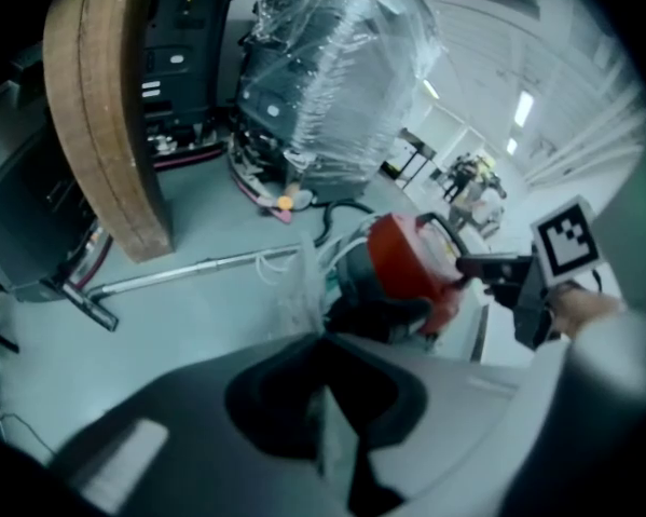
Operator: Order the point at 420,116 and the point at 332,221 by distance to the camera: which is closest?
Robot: point at 332,221
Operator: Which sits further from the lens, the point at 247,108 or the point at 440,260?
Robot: point at 247,108
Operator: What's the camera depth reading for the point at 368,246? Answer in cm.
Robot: 23.4
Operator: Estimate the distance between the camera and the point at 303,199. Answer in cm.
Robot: 71.3
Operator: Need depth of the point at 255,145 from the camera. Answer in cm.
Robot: 59.8
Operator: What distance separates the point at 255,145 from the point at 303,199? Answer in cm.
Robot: 33.5
